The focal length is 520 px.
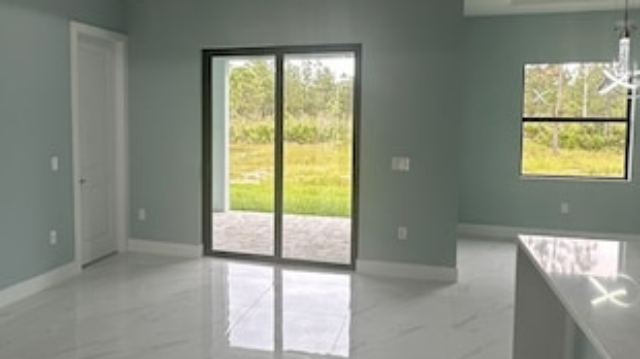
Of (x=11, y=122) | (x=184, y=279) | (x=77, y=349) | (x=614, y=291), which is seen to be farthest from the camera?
(x=184, y=279)

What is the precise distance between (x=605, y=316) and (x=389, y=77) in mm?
3227

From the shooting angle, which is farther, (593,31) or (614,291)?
(593,31)

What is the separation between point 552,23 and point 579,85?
30.9 inches

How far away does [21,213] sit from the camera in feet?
12.8

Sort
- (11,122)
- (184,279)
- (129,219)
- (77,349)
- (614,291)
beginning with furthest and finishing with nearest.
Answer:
1. (129,219)
2. (184,279)
3. (11,122)
4. (77,349)
5. (614,291)

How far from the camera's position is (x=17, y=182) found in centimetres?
385

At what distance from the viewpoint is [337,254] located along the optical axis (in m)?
5.18

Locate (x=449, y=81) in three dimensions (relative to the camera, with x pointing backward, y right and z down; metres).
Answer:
(-4.61, 1.08, -0.86)

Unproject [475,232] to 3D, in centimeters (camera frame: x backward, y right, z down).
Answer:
(-676, 187, 63)

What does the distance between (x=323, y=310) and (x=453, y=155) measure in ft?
5.82

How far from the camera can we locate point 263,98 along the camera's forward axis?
506 cm

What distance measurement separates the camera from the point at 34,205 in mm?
4035

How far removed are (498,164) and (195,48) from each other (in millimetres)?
3887

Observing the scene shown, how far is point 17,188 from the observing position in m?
3.85

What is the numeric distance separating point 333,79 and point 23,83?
2.69m

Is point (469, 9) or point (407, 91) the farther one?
point (469, 9)

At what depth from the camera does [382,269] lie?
492 cm

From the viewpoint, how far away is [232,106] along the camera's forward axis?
5190mm

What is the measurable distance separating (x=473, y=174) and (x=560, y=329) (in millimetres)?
3823

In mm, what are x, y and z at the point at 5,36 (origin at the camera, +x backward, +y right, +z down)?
(-3616, -2380, -1084)

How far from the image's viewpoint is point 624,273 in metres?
2.26

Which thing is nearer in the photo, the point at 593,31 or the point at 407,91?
the point at 407,91
